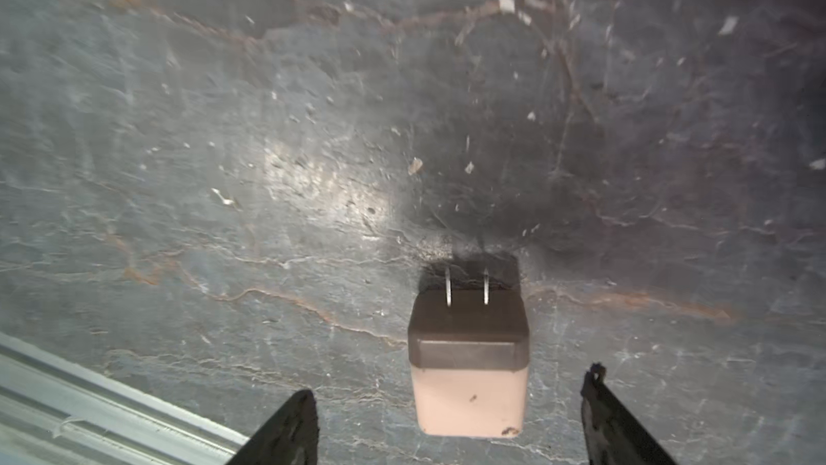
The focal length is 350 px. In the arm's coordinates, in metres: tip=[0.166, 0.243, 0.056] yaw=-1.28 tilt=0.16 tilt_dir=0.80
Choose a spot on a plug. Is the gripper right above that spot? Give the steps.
Plug: pixel (468, 378)
Spot straight below the gripper: (452, 362)
Offset right in the picture ≈ 0.006 m
Offset up in the picture ≈ -0.006 m
Picture right, in the arm's axes = (cos(yaw), sin(yaw)) = (cos(-1.28), sin(-1.28)) = (0.287, -0.958)
Picture up, in the arm's axes = (-sin(yaw), cos(yaw)) = (0.958, 0.287)
Move = offset right × picture right + offset up × picture up = 0.006 × (0.287, -0.958) + (-0.006) × (0.958, 0.287) = (-0.004, -0.007) m
Goal = tip + move = (0.166, 0.243) + (-0.004, -0.007) = (0.162, 0.236) m
Length of the move = √((-0.004)² + (-0.007)²) = 0.008 m
Lined up (within 0.02 m)? 0.008 < 0.02, so yes
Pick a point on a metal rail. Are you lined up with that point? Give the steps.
Metal rail: pixel (67, 429)
Spot straight below the gripper: (452, 362)
Offset right in the picture ≈ -0.209 m
Offset up in the picture ≈ -0.080 m
Picture right, in the arm's axes = (cos(yaw), sin(yaw)) = (cos(-1.28), sin(-1.28)) = (0.287, -0.958)
Picture up, in the arm's axes = (-sin(yaw), cos(yaw)) = (0.958, 0.287)
Move = offset right × picture right + offset up × picture up = -0.209 × (0.287, -0.958) + (-0.080) × (0.958, 0.287) = (-0.137, 0.177) m
Goal = tip + move = (0.166, 0.243) + (-0.137, 0.177) = (0.029, 0.420) m
Length of the move = √((-0.137)² + 0.177²) = 0.224 m
Lined up (within 0.02 m)? 0.224 ≥ 0.02, so no
